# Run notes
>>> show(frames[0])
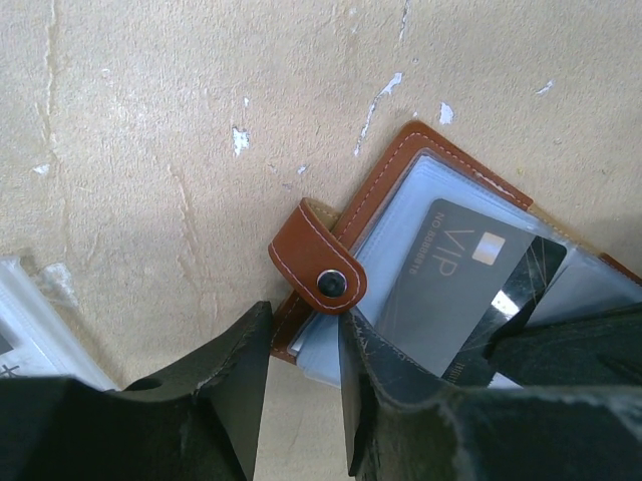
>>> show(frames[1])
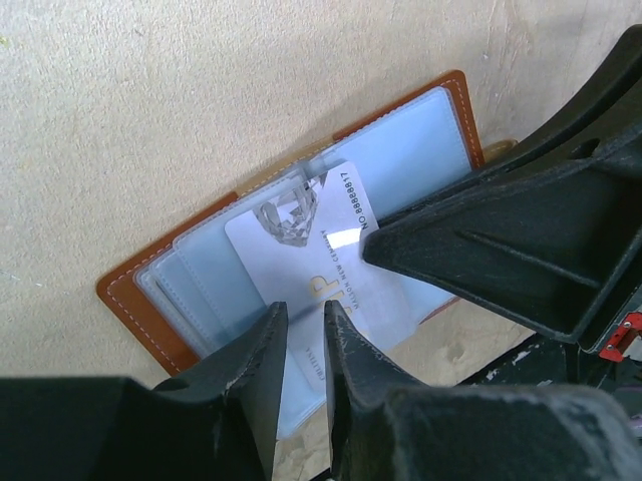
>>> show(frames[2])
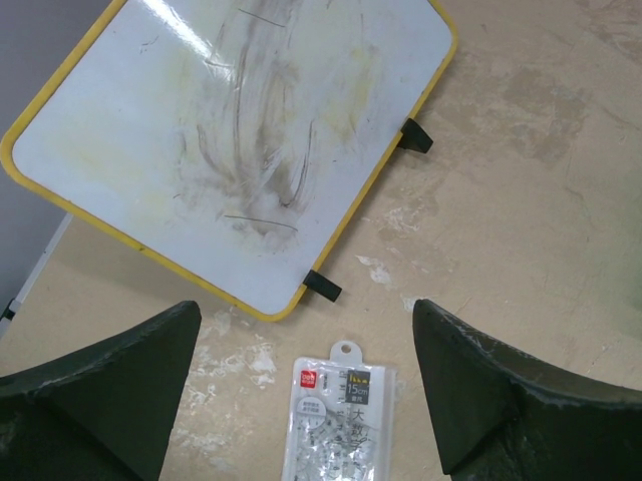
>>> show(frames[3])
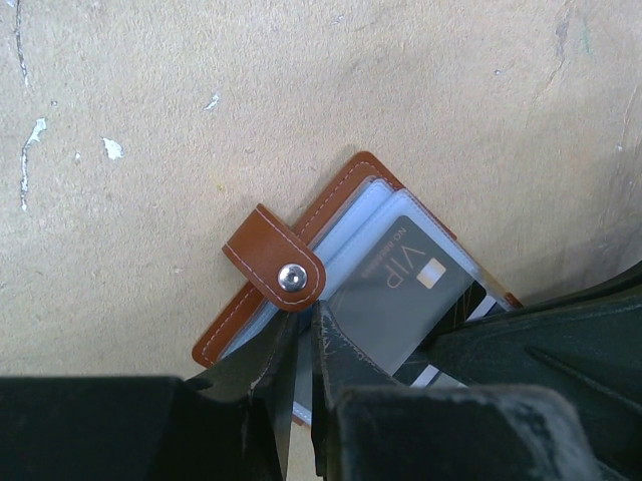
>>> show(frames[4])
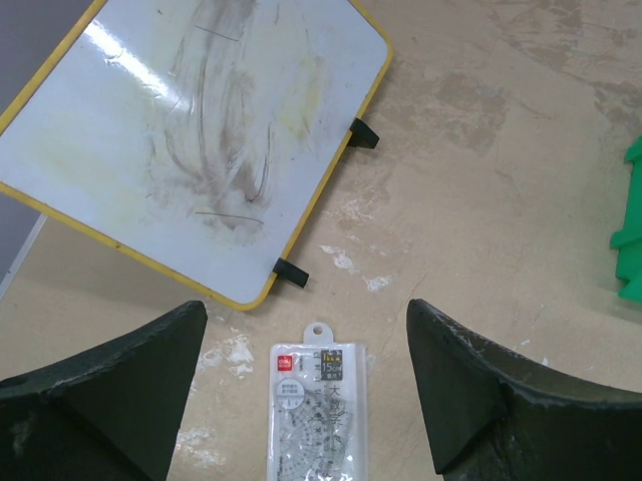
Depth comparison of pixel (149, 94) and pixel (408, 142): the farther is pixel (408, 142).
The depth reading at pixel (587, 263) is 14 in.
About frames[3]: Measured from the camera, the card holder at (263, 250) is 5 in away.
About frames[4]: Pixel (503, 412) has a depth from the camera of 3 in.
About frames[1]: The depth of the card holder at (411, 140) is 6 in.
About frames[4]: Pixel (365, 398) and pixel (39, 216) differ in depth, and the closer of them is pixel (365, 398).
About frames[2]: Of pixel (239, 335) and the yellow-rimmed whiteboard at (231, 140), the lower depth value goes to the yellow-rimmed whiteboard at (231, 140).
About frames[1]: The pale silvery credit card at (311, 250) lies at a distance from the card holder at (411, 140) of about 2 in.
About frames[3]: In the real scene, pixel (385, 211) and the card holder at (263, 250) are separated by 2 in, point to point.
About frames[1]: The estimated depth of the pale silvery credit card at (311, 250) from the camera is 6 in.
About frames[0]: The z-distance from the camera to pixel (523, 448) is 1 in.
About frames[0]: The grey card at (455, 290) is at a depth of 6 in.
